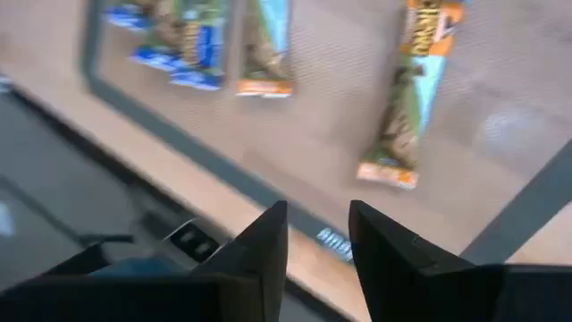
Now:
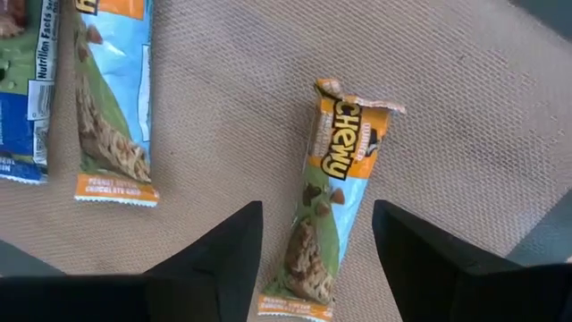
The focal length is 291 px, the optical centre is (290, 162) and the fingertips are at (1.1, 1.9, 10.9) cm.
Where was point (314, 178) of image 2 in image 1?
[402, 60]
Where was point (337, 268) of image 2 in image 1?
[420, 131]
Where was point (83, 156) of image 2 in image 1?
[245, 63]
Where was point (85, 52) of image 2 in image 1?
out of view
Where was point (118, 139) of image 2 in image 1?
[268, 48]
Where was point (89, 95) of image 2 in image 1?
[252, 19]
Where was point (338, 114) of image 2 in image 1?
[420, 8]
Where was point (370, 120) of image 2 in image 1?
[446, 9]
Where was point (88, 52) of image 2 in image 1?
out of view
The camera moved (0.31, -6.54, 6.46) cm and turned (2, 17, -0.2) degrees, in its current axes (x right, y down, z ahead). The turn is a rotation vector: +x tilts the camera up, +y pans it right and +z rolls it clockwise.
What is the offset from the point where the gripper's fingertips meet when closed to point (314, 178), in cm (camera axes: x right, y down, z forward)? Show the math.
Match in image 1: (402, 60)
Lens distortion: small
Corrected for the turn = (402, 60) rotated by (-2, -17, 0.2) degrees = (310, 78)
Disparity in y = 78 - 178 = -100 px
Pixels from centre = 78 - 162 = -84 px
Depth = (focal length * move down - pixels from centre * move ahead) / disparity = (291 * (-6.54) - (-84) * 6.46) / (-100) = (-1903.14 - (-542.64)) / (-100) = -1360.5 / (-100) = 13.6 cm
Right of the camera = (x - centre x) * depth / focal length = (314 - 290) * 13.6 / 291 = 1.1 cm
Down from the camera = (y - centre y) * depth / focal length = (178 - 162) * 13.6 / 291 = 0.7 cm
Offset = (right, down, depth) - fingertips = (1.1, 0.7, 13.6) - (1.1, 1.9, 10.9) = (0.0, -1.2, 2.7) cm
Between the fingers? no
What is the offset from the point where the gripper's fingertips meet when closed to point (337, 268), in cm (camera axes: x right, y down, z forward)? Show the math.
Match in image 1: (420, 131)
Lens distortion: small
Corrected for the turn = (420, 131) rotated by (-2, -17, 0.2) degrees = (326, 144)
Disparity in y = 144 - 268 = -124 px
Pixels from centre = 144 - 162 = -18 px
Depth = (focal length * move down - pixels from centre * move ahead) / disparity = (291 * (-6.54) - (-18) * 6.46) / (-124) = (-1903.14 - (-116.28)) / (-124) = -1786.86 / (-124) = 14.4 cm
Right of the camera = (x - centre x) * depth / focal length = (337 - 290) * 14.4 / 291 = 2.3 cm
Down from the camera = (y - centre y) * depth / focal length = (268 - 162) * 14.4 / 291 = 5.2 cm
Offset = (right, down, depth) - fingertips = (2.3, 5.2, 14.4) - (1.1, 1.9, 10.9) = (1.2, 3.3, 3.5) cm
Between the fingers? no
